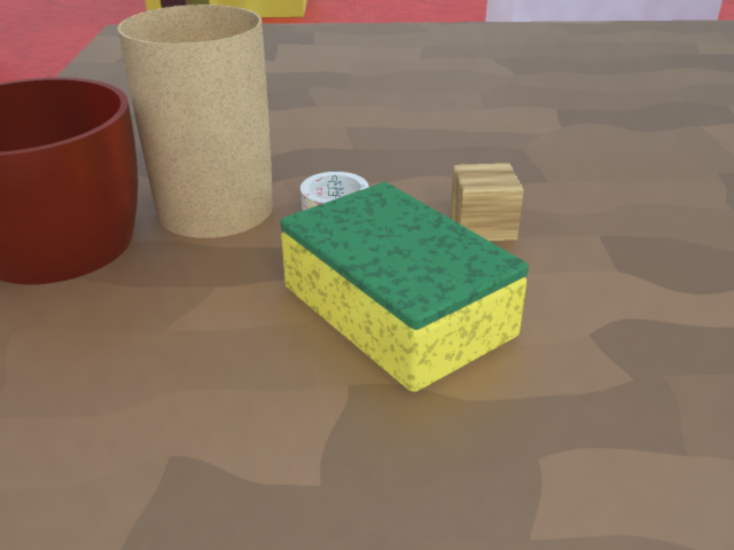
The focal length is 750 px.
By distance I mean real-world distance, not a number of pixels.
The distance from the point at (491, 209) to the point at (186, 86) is 156mm.
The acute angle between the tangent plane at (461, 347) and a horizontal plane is 90 deg.
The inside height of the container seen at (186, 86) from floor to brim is 94mm.
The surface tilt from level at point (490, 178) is 0 deg.
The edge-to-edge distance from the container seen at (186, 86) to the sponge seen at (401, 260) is 55mm.
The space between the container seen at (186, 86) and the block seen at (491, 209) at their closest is 96mm.
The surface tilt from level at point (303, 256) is 87 deg.
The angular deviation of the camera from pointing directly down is 56 deg.
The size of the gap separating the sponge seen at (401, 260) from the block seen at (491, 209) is 31mm.
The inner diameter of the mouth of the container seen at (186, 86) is 64mm.
